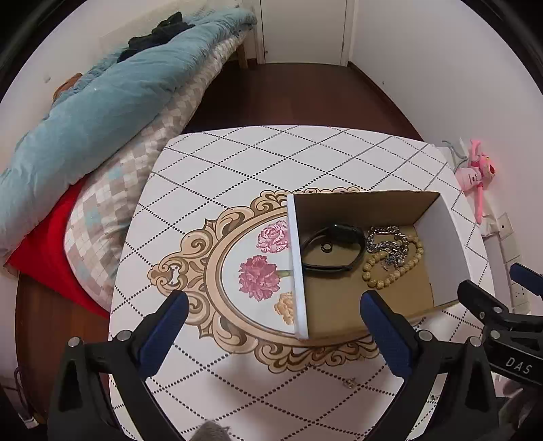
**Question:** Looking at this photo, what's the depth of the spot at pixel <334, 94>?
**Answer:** Its depth is about 122.3 centimeters.

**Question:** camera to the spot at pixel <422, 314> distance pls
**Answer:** About 18.1 centimeters.

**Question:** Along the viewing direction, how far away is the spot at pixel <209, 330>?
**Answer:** I'd estimate 18.7 centimeters.

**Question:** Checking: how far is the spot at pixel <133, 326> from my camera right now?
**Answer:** 18.4 centimeters, roughly.

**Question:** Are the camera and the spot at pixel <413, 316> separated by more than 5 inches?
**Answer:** yes

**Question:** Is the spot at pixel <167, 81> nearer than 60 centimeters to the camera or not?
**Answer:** yes

